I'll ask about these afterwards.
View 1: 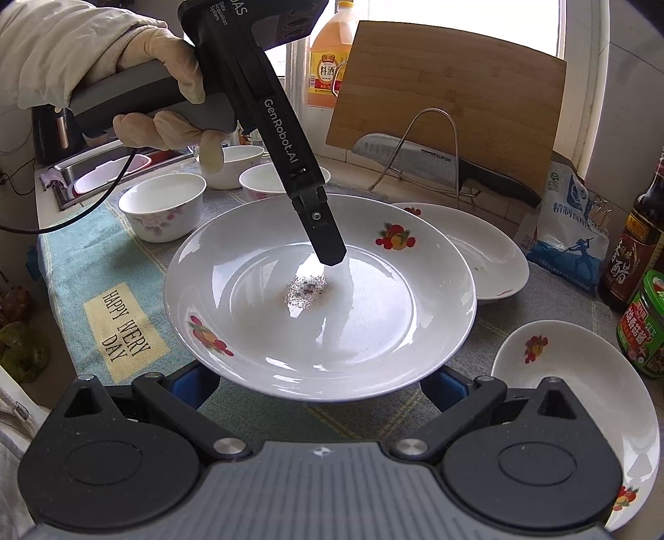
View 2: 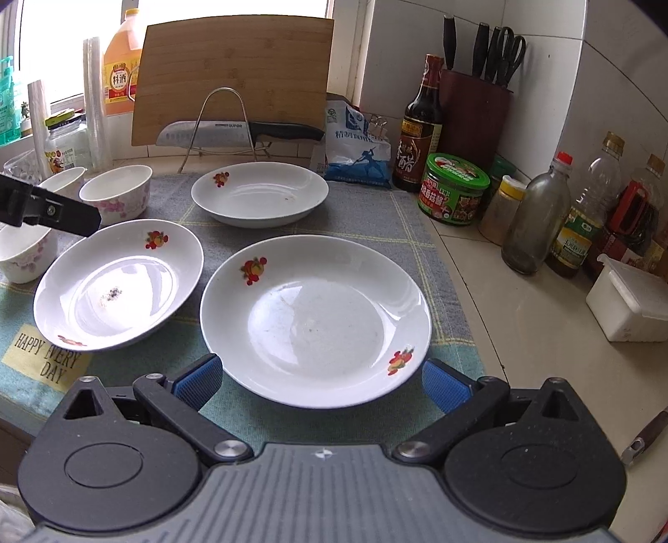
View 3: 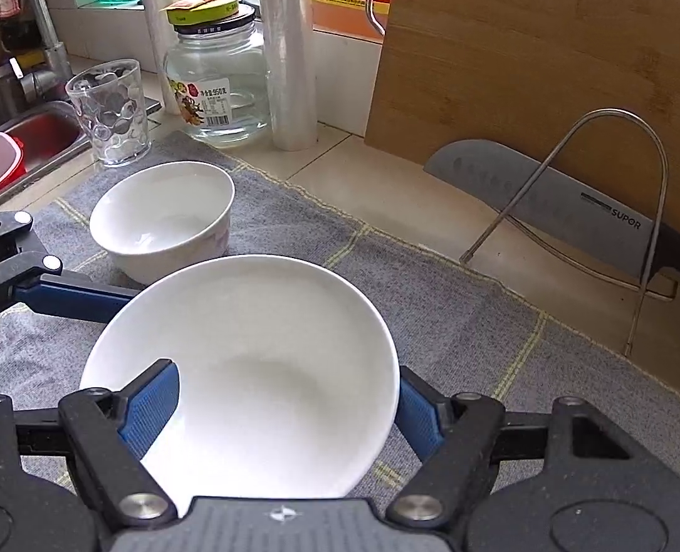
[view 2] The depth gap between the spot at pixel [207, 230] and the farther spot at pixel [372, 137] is 14 cm.
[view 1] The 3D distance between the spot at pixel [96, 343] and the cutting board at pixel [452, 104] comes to 53 cm.
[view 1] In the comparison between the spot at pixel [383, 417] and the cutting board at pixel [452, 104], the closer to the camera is the spot at pixel [383, 417].
